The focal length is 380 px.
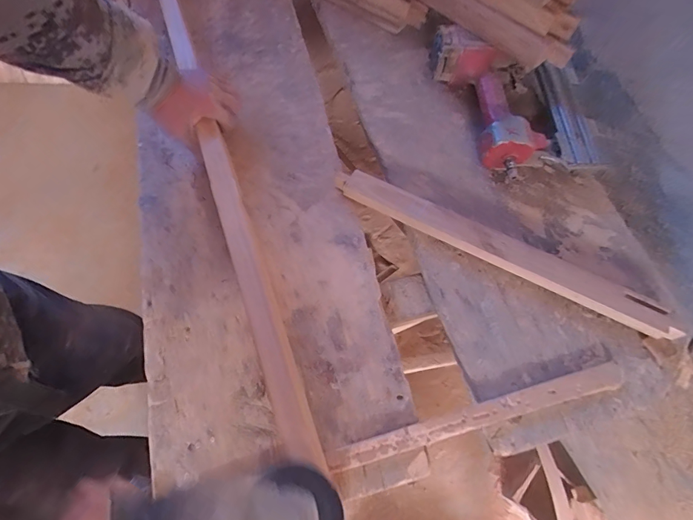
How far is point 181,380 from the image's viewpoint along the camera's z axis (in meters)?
0.451

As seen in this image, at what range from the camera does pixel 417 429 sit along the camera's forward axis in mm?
423

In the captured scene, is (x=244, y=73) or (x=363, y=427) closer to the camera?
(x=363, y=427)

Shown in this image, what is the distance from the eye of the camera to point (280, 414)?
37.0 centimetres

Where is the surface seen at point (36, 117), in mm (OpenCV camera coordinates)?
(-1288, -589, 1564)

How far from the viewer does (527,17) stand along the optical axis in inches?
22.42

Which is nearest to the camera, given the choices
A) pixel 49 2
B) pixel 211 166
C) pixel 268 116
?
pixel 49 2

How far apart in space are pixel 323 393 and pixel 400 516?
2.499 ft

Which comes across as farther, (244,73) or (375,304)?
(244,73)

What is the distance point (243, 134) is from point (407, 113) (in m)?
0.283

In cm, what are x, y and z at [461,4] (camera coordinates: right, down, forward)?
(19.4, -43.0, 63.6)

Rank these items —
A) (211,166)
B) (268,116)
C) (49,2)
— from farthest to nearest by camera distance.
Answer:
(268,116) > (211,166) > (49,2)

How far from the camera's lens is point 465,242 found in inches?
20.05

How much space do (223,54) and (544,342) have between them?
0.723m

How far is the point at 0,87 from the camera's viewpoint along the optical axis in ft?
5.288

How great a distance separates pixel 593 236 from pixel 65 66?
0.695 metres

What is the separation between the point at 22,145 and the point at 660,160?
6.741 ft

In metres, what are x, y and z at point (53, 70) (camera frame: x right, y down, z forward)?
(-0.328, -0.212, 0.422)

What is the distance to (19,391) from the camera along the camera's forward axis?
1.386ft

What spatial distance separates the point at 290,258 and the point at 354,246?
91 mm

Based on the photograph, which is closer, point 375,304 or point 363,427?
point 363,427

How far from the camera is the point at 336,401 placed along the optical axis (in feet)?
1.450

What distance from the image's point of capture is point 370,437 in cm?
42.1
